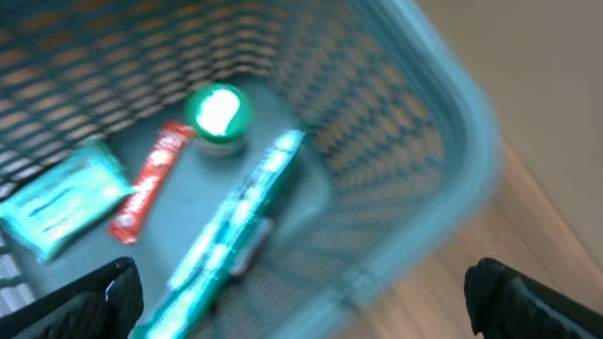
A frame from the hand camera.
With fingers that open to 11 centimetres, is the green-lidded jar narrow enough for the gripper to close around it? -> yes
Based on the image, is the pale green packet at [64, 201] less than 5 centimetres across? -> no
In this image, would the green-lidded jar be right or left of the pale green packet? -> right
To get the pale green packet onto the green-lidded jar, is the required image direction down or up? -> up
